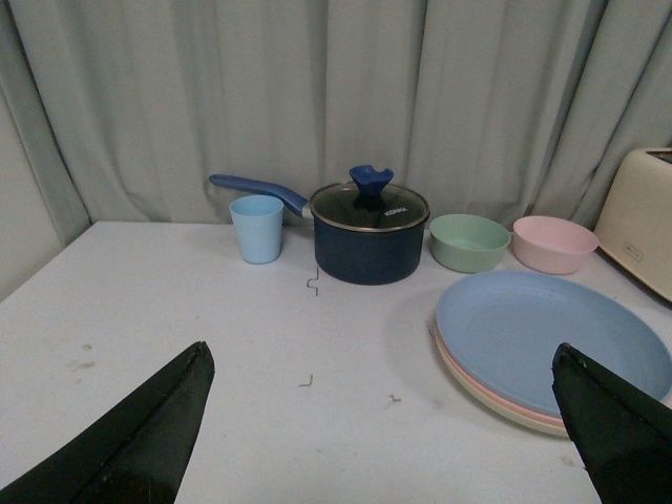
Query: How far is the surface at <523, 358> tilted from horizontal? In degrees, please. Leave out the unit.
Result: 0
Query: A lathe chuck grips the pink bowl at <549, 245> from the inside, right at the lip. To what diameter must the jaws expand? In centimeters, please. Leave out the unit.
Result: 10.8
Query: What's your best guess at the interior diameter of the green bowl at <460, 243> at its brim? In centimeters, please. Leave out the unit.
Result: 11.0
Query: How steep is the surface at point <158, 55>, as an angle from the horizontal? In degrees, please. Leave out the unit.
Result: 86
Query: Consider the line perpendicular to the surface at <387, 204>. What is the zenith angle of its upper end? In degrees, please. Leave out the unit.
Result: 4
